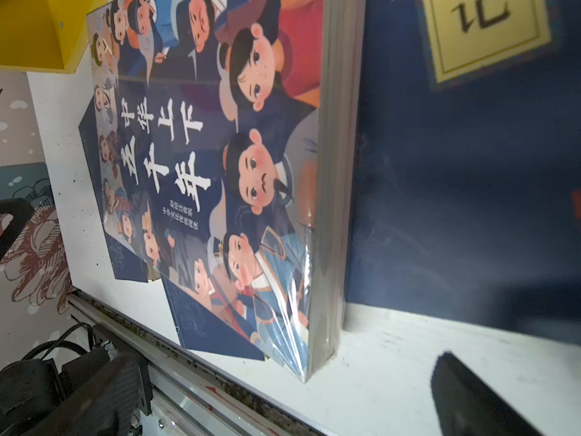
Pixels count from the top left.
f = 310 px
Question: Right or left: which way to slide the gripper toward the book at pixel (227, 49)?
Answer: left

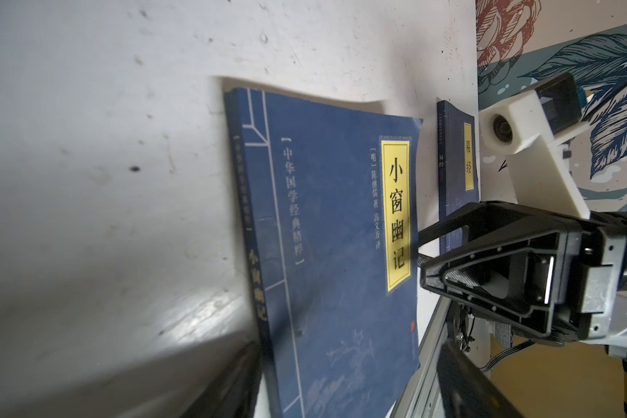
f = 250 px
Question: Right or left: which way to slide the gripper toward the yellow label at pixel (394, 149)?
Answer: right

